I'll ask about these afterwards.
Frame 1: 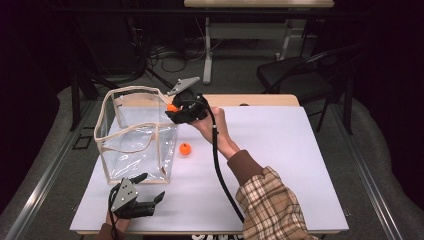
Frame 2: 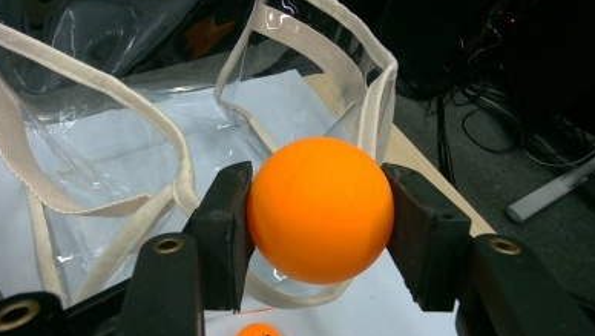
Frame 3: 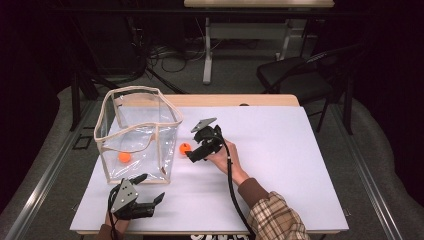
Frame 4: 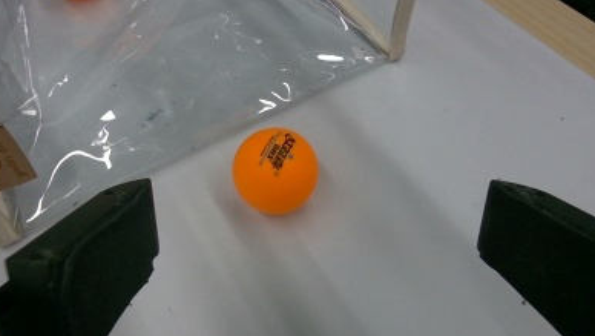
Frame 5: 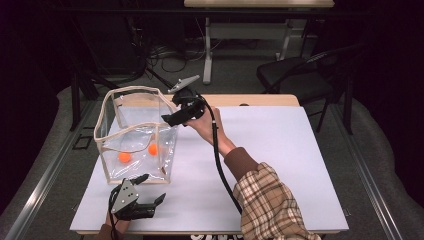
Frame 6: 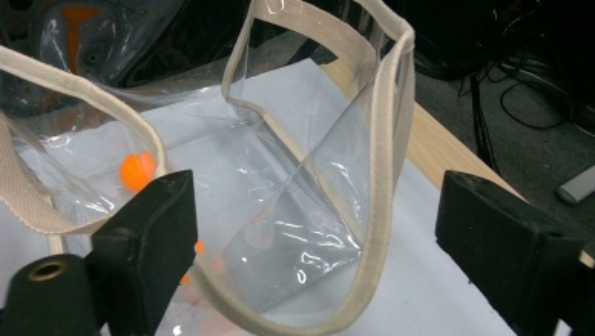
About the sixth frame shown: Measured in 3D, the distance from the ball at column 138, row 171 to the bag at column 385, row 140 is 25 centimetres.
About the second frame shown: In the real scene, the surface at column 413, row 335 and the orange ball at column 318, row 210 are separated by 29 centimetres, point to point.
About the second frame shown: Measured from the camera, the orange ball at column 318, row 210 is 8 centimetres away.
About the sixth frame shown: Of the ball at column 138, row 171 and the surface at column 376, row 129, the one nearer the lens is the surface at column 376, row 129.
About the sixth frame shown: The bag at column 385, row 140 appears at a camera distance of 14 centimetres.
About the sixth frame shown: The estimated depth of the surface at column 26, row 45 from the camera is 21 centimetres.
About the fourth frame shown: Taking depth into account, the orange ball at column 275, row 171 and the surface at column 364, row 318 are 8 centimetres apart.
